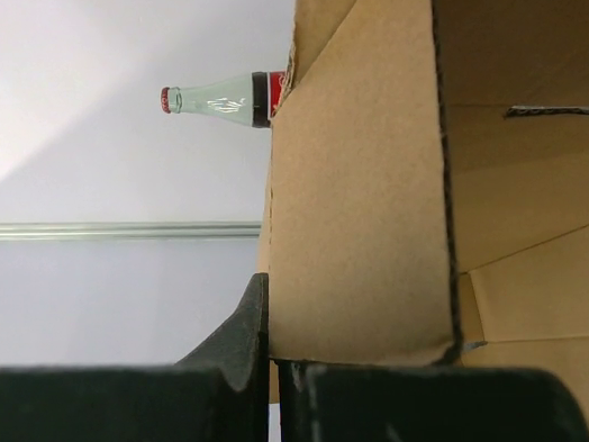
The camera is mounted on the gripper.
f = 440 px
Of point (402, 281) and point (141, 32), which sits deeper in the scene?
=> Point (141, 32).
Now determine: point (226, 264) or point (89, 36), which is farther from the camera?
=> Point (226, 264).
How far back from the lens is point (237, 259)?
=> 101.0 cm.
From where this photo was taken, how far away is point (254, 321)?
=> 10.4 cm.
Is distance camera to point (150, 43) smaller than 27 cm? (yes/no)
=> No.
